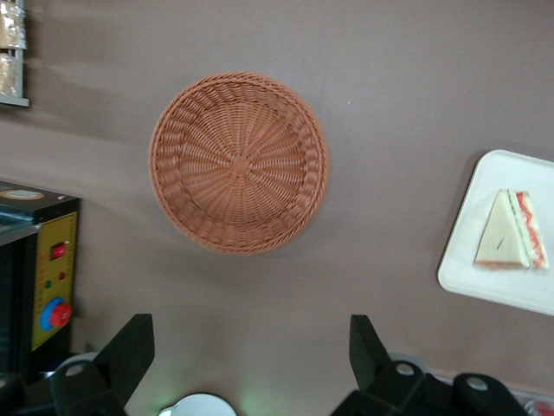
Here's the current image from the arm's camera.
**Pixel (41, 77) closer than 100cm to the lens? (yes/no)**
yes

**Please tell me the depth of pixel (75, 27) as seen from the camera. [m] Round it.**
0.56m

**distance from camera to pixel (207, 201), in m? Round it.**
0.60m

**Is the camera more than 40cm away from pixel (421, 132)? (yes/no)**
yes

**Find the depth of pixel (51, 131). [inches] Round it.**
23in

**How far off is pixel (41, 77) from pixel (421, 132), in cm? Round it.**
66cm

